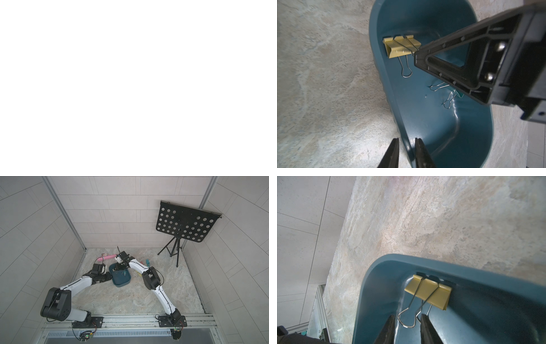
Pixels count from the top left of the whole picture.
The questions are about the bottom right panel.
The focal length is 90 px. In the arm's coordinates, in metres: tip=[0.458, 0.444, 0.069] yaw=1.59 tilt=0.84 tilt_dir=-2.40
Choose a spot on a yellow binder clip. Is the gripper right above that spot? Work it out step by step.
Yellow binder clip: at (429, 294)
Going straight down, the gripper lands at: (425, 308)
Error right in the image: about 0.013 m
Error up in the image: about 0.021 m
Image right, in the arm's axes = (cos(yaw), sin(yaw)) = (cos(1.59), sin(1.59)) = (-0.019, 1.000)
Image up, in the arm's axes = (-sin(yaw), cos(yaw)) = (-1.000, -0.019)
Move = error right * image right + error up * image up = 0.013 * (-0.019, 1.000) + 0.021 * (-1.000, -0.019) = (-0.021, 0.013) m
Target = tip + move = (0.458, 0.444) + (-0.021, 0.013) = (0.437, 0.457) m
Distance to move = sqrt((-0.021)^2 + 0.013^2) = 0.025 m
Lined up (within 0.02 m)? 0.025 >= 0.02, so no
